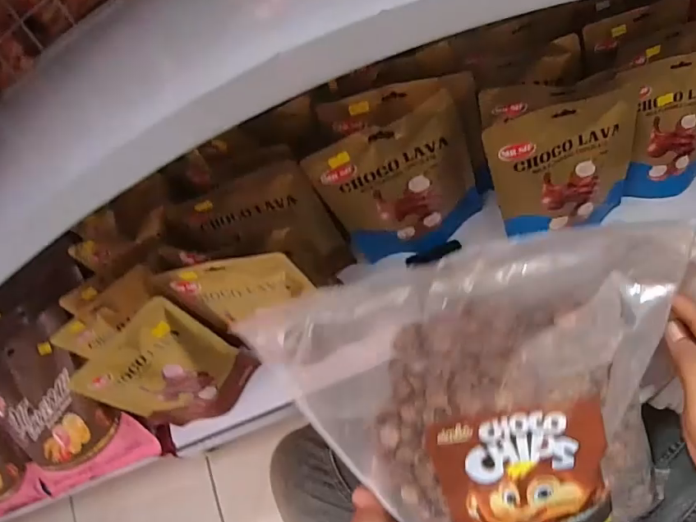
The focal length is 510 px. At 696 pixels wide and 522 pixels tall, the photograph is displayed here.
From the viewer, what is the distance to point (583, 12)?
562 mm

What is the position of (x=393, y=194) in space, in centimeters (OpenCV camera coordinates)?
(5.0, -7.5, 56.8)

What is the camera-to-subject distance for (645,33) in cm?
47.0

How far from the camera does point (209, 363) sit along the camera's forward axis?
61.0 centimetres

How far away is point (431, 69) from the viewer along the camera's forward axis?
0.54 m

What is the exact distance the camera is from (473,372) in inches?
13.62

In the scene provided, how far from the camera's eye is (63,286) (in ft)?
2.18

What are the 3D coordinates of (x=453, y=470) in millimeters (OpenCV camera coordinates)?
(67, 143, 319)

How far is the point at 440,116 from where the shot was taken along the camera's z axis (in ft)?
1.65

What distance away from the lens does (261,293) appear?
0.53m

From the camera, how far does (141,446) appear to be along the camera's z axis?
69.9 centimetres
